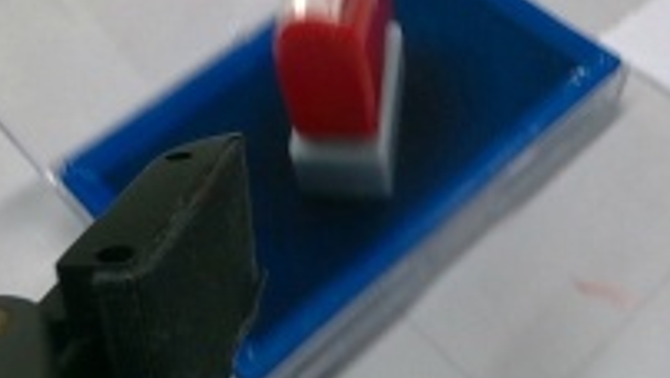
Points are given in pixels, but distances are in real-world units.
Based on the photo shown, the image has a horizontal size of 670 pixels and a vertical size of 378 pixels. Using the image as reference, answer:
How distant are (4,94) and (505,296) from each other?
166 mm

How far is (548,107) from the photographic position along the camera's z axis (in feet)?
0.625

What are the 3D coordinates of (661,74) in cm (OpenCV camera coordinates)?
(9.8, -3.5, 20.9)

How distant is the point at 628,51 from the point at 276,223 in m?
0.120

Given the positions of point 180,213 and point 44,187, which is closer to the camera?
point 180,213

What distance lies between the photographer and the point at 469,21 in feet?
0.697

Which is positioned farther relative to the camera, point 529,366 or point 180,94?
point 180,94

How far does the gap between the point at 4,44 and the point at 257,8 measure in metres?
0.082

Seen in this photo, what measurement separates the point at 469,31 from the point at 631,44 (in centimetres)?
5.2

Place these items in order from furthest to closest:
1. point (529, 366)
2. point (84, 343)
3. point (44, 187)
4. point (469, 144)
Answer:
point (44, 187) > point (469, 144) > point (529, 366) > point (84, 343)

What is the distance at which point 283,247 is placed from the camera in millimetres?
179

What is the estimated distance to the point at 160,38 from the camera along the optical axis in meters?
0.244

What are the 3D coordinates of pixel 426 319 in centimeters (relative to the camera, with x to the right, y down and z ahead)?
(2.3, 3.3, 17.8)

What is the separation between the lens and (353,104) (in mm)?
160

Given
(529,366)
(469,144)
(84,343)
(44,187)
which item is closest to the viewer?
(84,343)

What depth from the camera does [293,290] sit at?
171mm

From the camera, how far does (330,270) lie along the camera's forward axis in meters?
0.173

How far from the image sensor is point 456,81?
201 millimetres

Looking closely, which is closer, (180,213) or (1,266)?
(180,213)

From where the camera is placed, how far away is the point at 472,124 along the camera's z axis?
192 mm

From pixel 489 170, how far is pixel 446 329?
42mm

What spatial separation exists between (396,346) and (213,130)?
0.077m

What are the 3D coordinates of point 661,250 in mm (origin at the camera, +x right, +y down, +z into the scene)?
(85, 16, 179)
